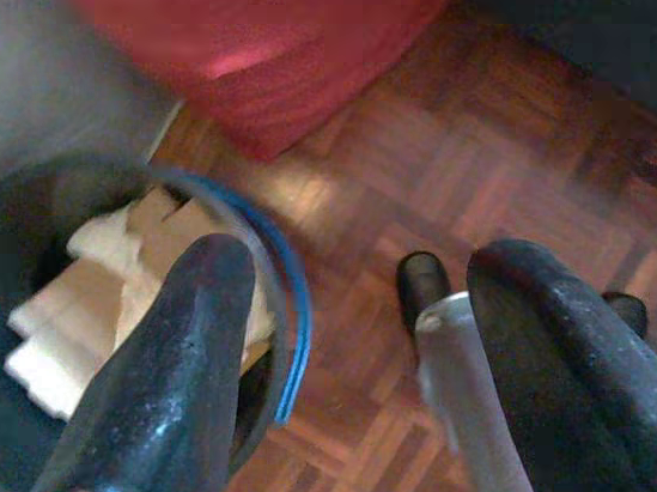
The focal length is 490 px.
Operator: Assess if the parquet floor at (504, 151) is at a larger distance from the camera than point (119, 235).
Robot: yes
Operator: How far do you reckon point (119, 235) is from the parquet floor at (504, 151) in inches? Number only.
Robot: 18.9
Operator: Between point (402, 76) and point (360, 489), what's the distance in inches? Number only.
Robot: 22.0
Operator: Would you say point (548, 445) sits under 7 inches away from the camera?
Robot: yes
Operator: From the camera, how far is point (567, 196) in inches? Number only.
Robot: 24.7
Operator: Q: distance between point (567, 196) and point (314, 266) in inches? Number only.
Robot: 13.6
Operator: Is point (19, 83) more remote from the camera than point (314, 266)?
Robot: no
